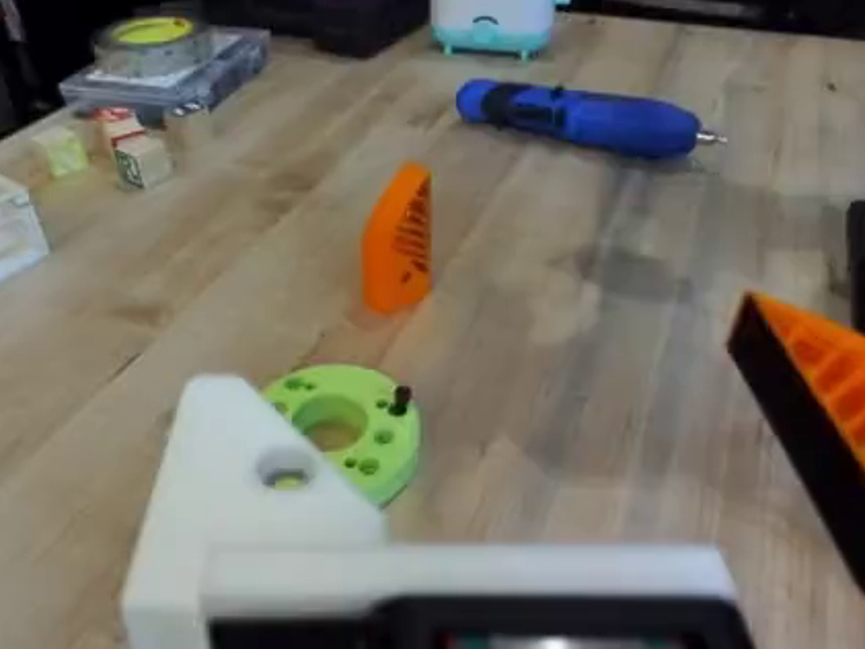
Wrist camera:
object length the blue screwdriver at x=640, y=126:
22.4 cm
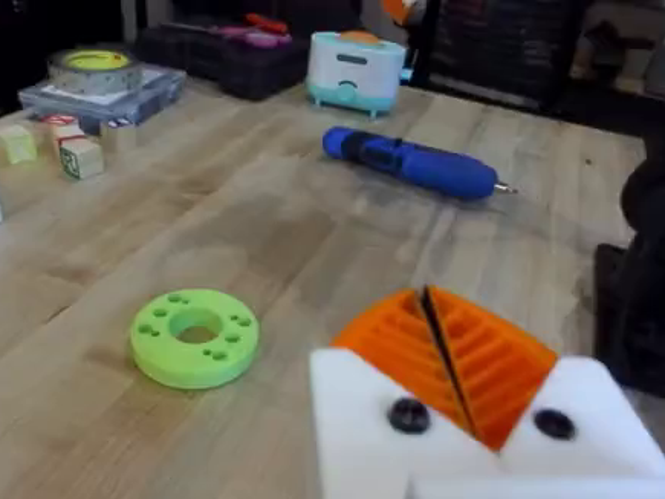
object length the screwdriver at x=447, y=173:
23.5 cm
